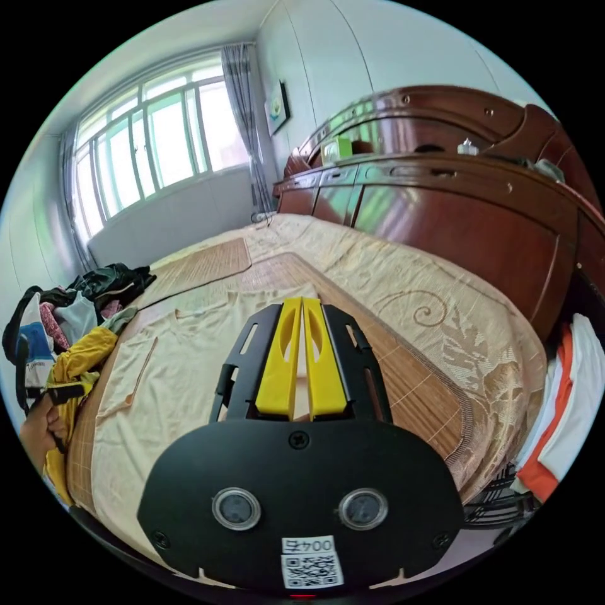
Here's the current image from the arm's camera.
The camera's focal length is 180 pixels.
Q1. Of the surface at <299, 190> and the surface at <439, 343>, which sits deeper in the scene?
A1. surface at <299, 190>

Q2. Please report the distance between the lens and the surface at <317, 265>. Measure in millimetres. A rough figure will do. Leave out the unit.
A2. 645

Q3. Check: the surface at <250, 190> nearer than 1000 mm to camera?
A3. Nope.

Q4. Where along the depth axis is the surface at <447, 358>, counting from the camera? Measure in millimetres. A rough figure will do. Leave out the unit.
A4. 244

Q5. How much farther into the scene does the surface at <193, 230> lie than the surface at <162, 338>? Measure in millimetres. A rough figure will do. Leave out the unit.
A5. 1528

Q6. What's the length of the vector from the surface at <317, 265> to the surface at <162, 338>? Measure in millimetres. A rough figure will do. Leave out the unit.
A6. 595

